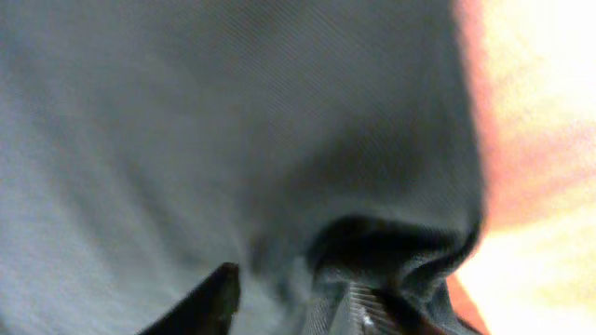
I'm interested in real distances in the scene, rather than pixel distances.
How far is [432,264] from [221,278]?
59 millimetres

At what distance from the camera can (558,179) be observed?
6.3 cm

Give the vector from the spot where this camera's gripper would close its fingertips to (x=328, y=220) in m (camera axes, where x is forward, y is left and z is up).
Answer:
(-0.004, -0.010, 0.019)

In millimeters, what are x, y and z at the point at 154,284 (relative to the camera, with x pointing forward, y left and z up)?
(146, 69, -57)

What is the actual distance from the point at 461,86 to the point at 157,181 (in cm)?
9.6

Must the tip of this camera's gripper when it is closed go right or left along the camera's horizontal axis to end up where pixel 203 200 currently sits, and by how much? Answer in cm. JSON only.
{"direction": "left", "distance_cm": 3.1}

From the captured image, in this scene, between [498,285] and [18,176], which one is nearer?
[498,285]

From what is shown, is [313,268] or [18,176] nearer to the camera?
[313,268]

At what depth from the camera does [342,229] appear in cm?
9.1

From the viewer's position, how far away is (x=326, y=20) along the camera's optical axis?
62mm

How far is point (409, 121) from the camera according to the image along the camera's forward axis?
6.9 cm

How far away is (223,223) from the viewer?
0.11 m

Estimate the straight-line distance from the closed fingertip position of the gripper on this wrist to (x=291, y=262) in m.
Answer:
0.01

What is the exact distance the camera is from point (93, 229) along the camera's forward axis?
0.14 m

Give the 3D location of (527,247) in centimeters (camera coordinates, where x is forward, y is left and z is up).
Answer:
(7.4, -5.8, -2.0)

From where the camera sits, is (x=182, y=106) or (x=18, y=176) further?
(x=18, y=176)

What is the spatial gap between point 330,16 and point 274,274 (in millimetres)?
89

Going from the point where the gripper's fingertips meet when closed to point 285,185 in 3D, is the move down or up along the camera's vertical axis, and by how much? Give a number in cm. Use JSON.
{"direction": "up", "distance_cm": 2.9}

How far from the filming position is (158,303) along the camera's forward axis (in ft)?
0.52

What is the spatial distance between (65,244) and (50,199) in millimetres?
31

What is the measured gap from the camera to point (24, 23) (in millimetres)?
86

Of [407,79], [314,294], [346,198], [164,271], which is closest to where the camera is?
[407,79]

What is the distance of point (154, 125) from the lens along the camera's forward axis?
9.4 centimetres

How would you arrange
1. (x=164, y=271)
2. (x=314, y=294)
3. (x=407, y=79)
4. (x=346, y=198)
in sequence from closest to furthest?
(x=407, y=79), (x=346, y=198), (x=314, y=294), (x=164, y=271)

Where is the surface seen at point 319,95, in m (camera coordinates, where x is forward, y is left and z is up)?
(0.072, -0.006, 0.017)

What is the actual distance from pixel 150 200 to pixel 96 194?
0.089 feet
